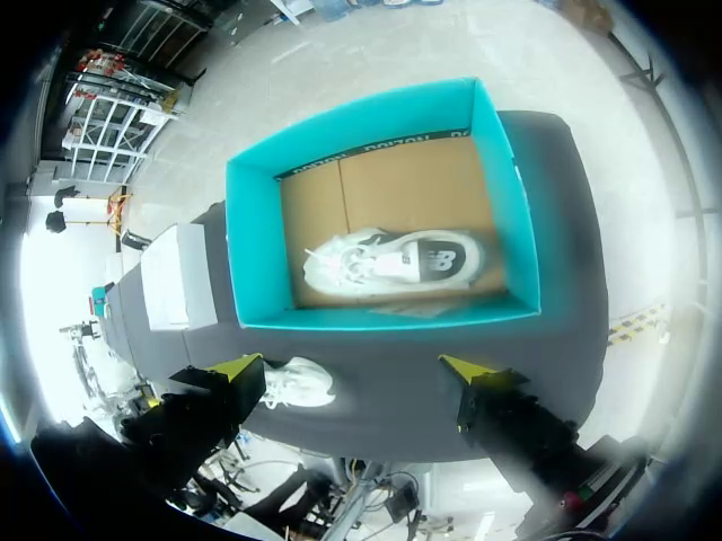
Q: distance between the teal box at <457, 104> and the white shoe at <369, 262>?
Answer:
0.263 m.
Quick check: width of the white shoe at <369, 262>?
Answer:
0.078 m.
